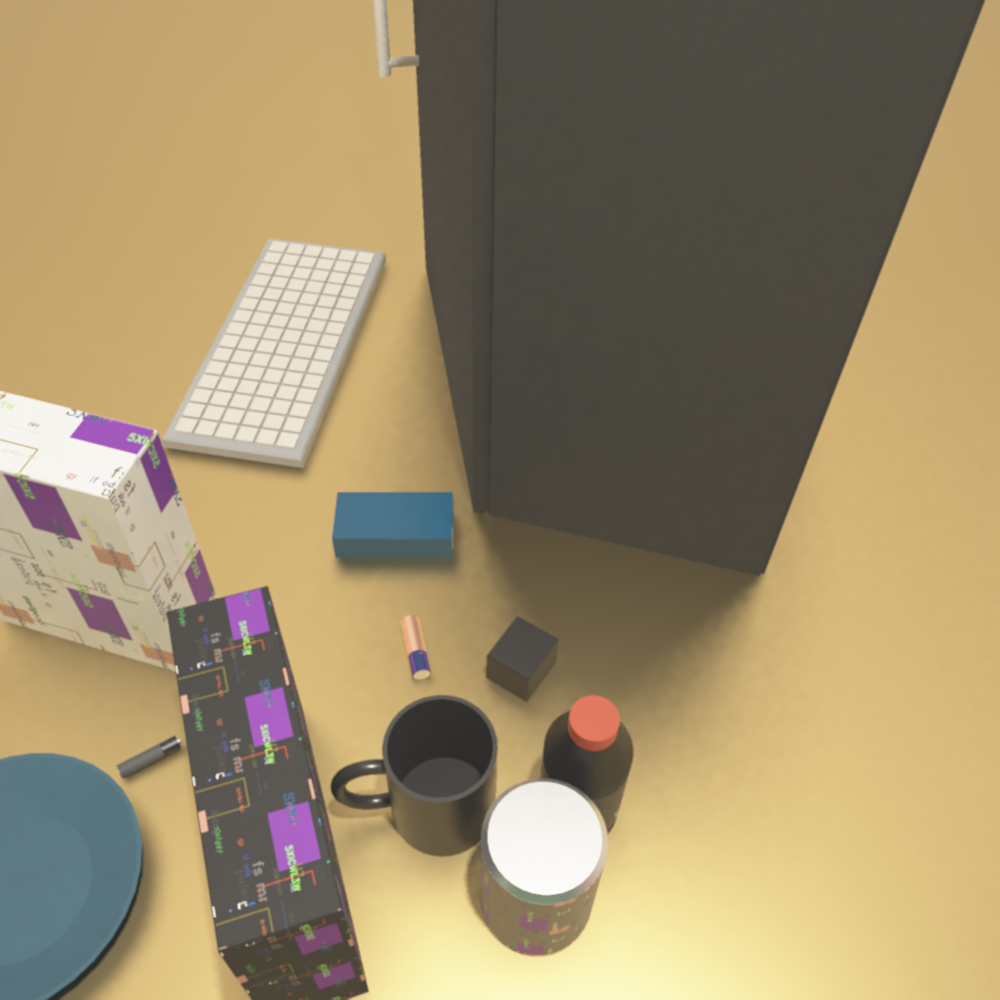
What's the camera's distance to the block near [521, 658] (centimeters)? No need to be exact. Spell it out.
Seventy-four centimetres
Which of the keyboard near [278, 355] and the box near [93, 531] is the camera farther from?
The keyboard
Let me know the depth of the spot at pixel [357, 547]. Give it in centimeters. No need to be exact. Spell it out.
Eighty-three centimetres
